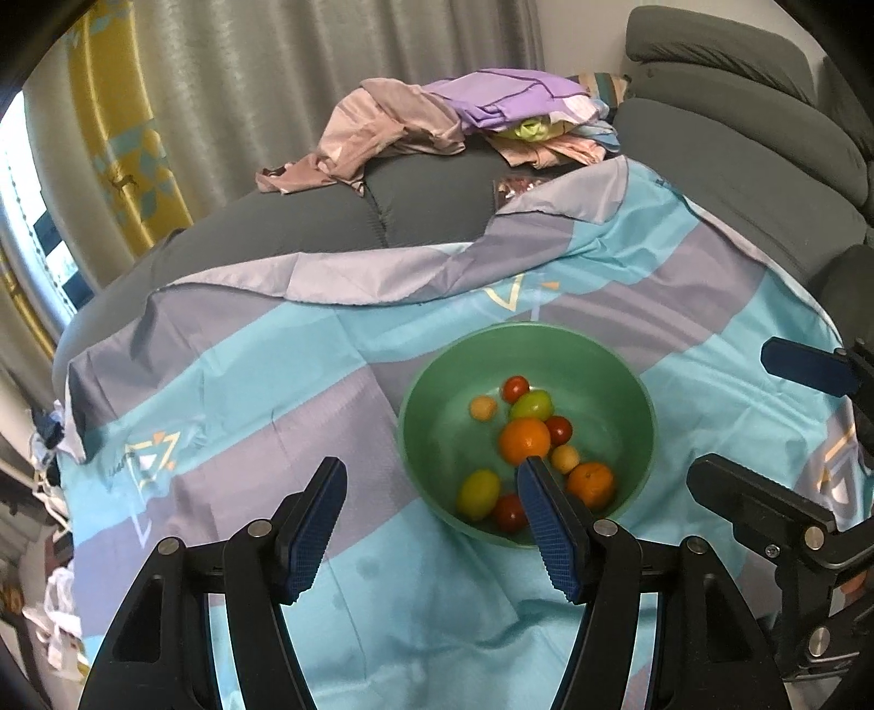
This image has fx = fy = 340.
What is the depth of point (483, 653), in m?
0.170
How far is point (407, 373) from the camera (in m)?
0.373
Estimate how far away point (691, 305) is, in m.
0.415
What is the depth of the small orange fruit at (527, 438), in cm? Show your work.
True size ≈ 4.6 cm
Opposite edges: (498, 448), (549, 431)
Size in pixels = √((549 - 498)² + (448 - 431)²) = 54 px
Distance = focal length × true size / size in pixels = 340 × 4.6 / 54 = 29.0 cm
